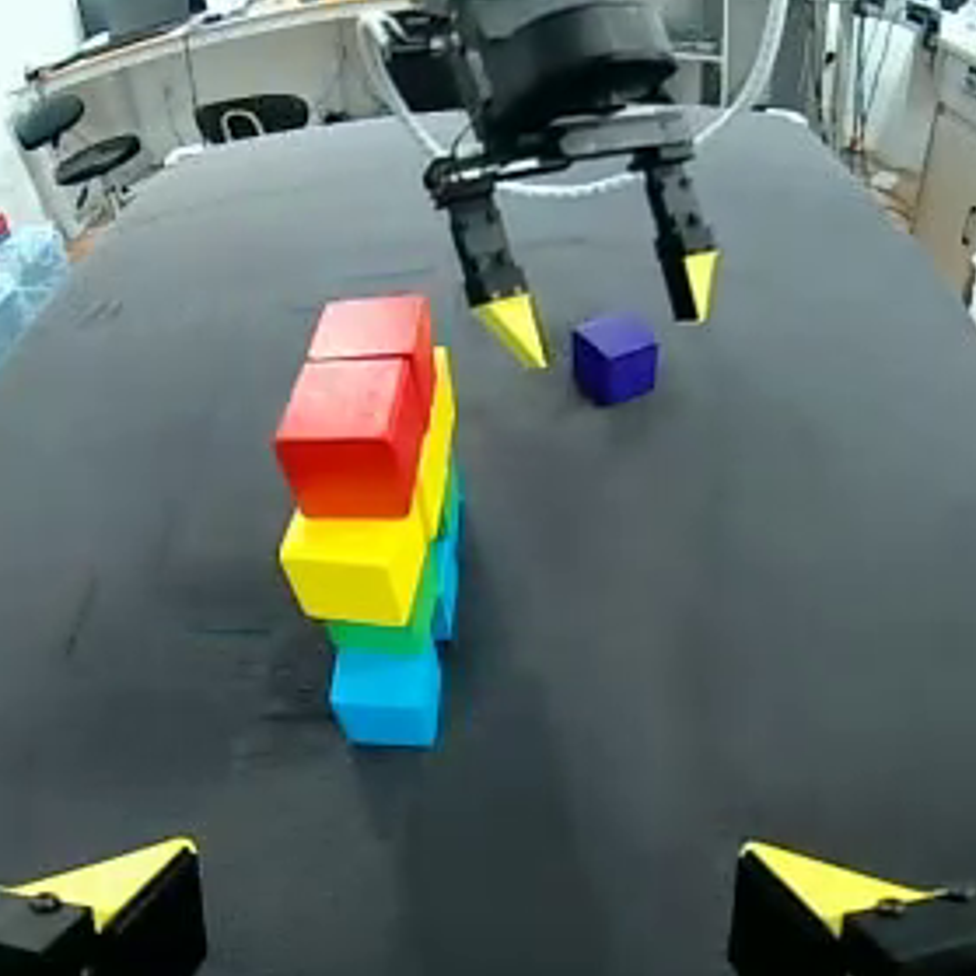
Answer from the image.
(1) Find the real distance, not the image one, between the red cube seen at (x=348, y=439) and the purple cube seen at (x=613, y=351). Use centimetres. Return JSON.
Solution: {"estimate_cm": 19.3}
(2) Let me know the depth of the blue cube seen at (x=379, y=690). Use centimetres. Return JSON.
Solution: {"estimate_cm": 23.0}
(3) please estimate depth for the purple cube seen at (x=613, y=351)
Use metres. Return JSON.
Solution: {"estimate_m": 0.324}
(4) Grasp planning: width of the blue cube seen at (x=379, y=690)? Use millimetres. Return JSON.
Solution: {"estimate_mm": 35}
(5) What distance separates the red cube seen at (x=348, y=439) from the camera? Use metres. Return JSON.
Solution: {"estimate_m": 0.174}
